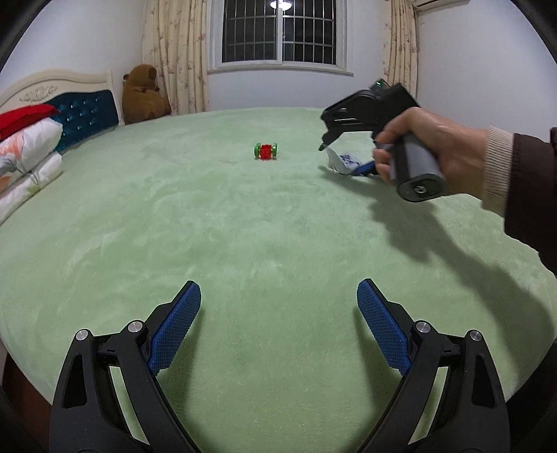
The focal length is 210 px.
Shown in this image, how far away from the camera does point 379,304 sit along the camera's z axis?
0.275 feet

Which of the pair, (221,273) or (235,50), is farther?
(235,50)

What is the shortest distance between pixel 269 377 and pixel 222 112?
133.7cm

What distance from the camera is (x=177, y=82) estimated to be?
1.576 metres

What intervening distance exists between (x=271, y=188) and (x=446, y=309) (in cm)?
22.0

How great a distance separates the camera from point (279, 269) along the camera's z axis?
148 millimetres

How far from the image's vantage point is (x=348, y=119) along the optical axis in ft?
0.740

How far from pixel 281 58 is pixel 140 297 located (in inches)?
91.67

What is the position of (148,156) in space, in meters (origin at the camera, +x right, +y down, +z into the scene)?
(-0.320, -0.172, 0.431)

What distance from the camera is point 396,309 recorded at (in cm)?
7.8

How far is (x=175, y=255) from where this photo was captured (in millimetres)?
158

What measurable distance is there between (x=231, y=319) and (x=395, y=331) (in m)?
0.089

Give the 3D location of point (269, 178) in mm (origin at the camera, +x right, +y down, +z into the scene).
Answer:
(-14, -65, 280)

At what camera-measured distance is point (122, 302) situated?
0.377ft

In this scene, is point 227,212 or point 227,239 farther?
point 227,212

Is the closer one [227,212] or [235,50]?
[227,212]

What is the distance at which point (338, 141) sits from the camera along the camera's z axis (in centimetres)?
46.6
